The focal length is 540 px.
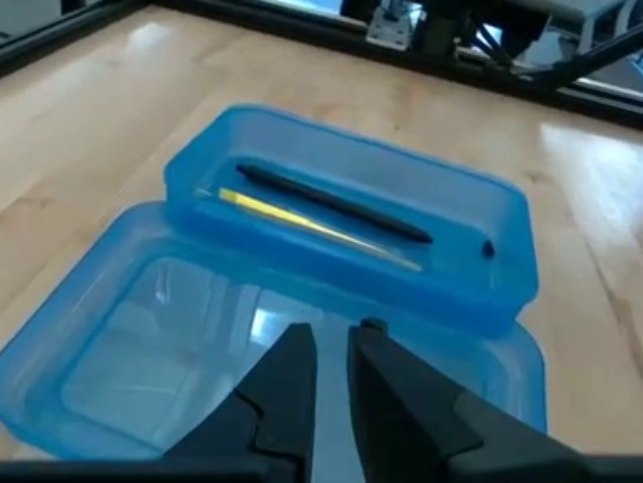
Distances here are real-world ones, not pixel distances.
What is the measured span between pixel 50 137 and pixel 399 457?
15.11 inches

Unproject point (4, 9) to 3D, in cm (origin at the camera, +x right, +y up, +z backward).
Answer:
(-165.5, 121.2, -266.8)

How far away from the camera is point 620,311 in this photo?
368mm

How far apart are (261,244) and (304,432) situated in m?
0.230

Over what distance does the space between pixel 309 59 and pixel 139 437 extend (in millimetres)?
520

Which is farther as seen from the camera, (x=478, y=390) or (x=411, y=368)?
(x=478, y=390)

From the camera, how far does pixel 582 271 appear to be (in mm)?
395

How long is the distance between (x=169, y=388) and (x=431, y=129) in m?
0.397

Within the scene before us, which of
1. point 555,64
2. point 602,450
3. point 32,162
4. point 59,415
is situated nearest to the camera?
point 59,415

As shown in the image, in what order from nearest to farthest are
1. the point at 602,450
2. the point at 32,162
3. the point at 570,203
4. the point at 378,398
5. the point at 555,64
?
the point at 378,398, the point at 602,450, the point at 32,162, the point at 570,203, the point at 555,64

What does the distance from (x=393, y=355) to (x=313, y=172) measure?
32.9 centimetres

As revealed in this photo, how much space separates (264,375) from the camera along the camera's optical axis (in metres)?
0.081

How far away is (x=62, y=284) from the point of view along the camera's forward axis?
9.50 inches

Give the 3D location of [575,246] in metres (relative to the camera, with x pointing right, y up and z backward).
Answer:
(0.189, -0.004, -0.422)

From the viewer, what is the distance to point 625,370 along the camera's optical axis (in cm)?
32.2

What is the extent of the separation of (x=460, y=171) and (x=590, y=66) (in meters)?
0.382

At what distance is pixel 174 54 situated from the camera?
22.12 inches

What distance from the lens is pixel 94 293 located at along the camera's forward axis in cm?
25.6

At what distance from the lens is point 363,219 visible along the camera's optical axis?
0.373 m

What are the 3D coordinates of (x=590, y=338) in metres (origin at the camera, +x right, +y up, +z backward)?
(0.160, -0.058, -0.338)

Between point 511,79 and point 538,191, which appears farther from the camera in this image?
point 511,79

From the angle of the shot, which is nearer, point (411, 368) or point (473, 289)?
point (411, 368)

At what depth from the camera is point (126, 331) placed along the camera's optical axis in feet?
0.838
